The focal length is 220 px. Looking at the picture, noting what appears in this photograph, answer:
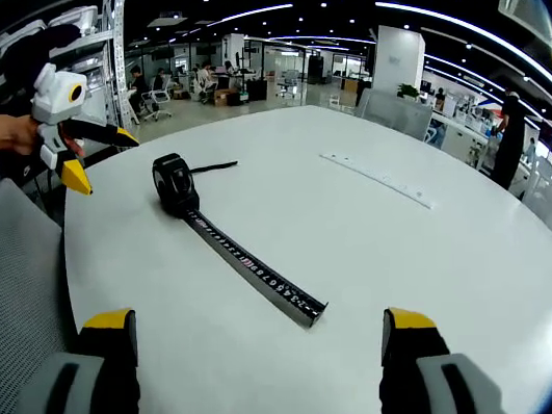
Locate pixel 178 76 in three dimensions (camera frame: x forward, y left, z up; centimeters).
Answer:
(483.9, 262.3, 361.5)

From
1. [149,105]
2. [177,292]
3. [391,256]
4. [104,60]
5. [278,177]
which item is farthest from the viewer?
[149,105]

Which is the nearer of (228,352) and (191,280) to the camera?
(228,352)

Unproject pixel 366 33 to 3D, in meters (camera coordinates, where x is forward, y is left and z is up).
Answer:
(4.285, -2.595, 4.757)

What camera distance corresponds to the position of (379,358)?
0.539 feet

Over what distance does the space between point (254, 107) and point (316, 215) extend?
4.509 meters

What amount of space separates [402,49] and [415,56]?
35.9 cm

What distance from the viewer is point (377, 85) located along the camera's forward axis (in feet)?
14.655

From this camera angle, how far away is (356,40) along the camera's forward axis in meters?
4.699

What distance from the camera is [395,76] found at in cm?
412.1

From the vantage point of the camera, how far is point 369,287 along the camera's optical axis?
237 millimetres

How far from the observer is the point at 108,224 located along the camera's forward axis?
0.951 feet

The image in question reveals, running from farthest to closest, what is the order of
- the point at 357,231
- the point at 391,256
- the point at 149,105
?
the point at 149,105 > the point at 357,231 > the point at 391,256

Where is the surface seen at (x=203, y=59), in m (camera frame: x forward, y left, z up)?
(5.116, 2.045, 4.314)

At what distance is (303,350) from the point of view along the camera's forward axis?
177mm

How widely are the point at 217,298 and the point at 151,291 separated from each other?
81mm

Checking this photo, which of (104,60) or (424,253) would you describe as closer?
(424,253)

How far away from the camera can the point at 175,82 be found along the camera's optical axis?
191.64 inches

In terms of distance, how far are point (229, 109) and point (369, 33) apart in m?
4.526

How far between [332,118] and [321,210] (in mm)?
683

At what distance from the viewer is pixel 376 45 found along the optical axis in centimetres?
403.6

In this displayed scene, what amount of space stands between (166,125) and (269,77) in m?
3.257

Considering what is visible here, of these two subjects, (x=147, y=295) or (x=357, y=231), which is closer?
(x=147, y=295)
